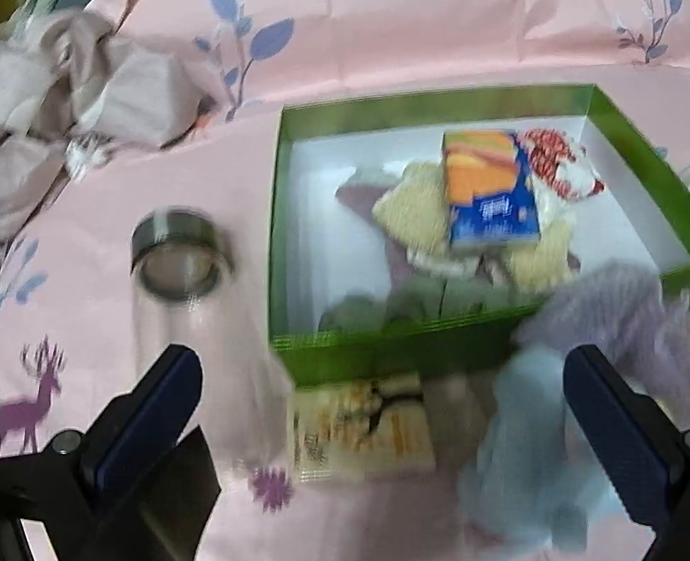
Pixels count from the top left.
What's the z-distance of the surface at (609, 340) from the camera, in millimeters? About 158mm
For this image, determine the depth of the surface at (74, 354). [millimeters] About 271mm
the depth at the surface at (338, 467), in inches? About 7.9in
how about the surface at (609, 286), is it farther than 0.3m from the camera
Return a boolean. False
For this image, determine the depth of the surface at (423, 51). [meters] About 0.469m
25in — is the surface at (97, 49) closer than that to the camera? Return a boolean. True
